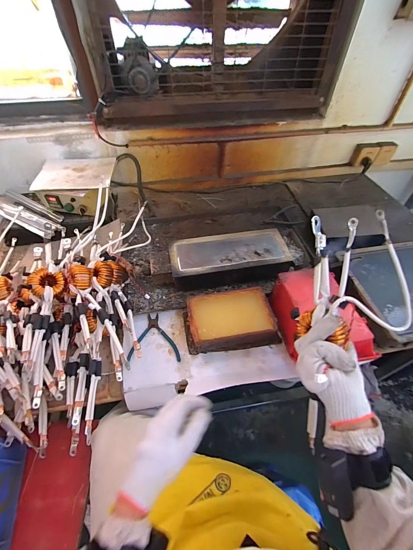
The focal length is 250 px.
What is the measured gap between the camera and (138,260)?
2.693 feet

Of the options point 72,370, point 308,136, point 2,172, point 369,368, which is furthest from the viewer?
point 369,368

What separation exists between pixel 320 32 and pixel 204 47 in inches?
18.60

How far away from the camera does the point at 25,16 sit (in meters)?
0.733

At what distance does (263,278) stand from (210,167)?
599mm

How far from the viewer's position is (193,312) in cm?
62.1

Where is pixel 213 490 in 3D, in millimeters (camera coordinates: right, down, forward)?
(12, 401, 470)

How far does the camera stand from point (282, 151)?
1094 mm

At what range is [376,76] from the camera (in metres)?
0.938

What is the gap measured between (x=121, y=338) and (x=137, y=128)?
749mm

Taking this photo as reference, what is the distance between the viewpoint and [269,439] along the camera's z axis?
1.213 meters

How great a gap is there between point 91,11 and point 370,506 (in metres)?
1.167

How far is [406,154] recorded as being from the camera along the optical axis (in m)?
1.230

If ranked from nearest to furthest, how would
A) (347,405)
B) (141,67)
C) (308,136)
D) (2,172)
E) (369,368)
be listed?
(347,405)
(141,67)
(2,172)
(308,136)
(369,368)

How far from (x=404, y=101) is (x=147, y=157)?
1032mm

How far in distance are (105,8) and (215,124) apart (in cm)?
45.1

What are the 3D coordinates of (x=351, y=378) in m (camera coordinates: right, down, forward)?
(0.191, 0.137, 0.335)

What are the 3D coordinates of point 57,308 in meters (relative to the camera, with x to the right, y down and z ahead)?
(-0.396, 0.088, 0.665)

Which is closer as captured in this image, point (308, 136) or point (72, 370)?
point (72, 370)

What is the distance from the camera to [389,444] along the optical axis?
135.7cm

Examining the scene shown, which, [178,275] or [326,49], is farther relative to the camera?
[326,49]

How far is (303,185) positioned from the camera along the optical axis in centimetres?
113.3

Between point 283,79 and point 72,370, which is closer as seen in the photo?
point 72,370
